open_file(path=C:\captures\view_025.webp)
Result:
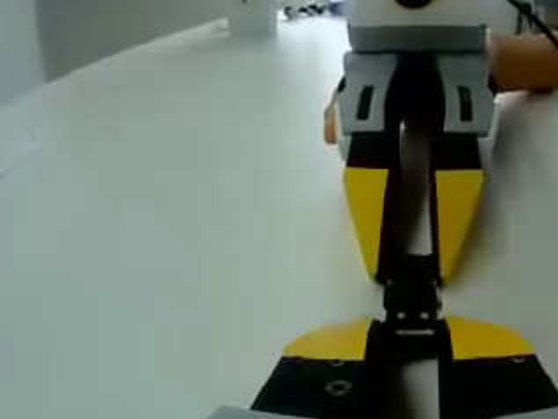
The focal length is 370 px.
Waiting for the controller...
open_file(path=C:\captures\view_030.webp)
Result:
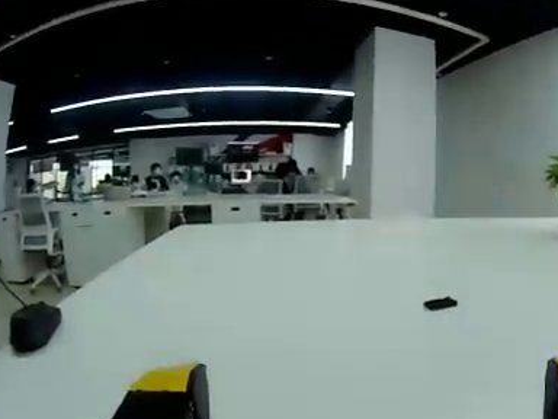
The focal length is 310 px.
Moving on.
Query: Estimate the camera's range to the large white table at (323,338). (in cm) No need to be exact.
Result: 29
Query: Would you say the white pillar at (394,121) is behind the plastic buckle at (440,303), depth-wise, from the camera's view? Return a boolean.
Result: true
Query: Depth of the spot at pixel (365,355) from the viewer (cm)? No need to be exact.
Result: 25
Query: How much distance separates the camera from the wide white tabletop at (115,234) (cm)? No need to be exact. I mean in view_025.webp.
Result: 23
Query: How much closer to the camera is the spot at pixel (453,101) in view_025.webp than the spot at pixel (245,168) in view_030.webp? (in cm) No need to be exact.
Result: 535
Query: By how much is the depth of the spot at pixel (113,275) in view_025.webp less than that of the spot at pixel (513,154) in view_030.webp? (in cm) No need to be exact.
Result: 223
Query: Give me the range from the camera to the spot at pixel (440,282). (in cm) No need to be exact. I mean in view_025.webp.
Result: 15
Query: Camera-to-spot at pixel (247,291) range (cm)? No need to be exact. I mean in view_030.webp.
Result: 44
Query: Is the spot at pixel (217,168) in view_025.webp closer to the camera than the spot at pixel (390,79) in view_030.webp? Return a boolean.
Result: true
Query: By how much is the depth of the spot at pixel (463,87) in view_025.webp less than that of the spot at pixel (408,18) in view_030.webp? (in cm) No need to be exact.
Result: 239
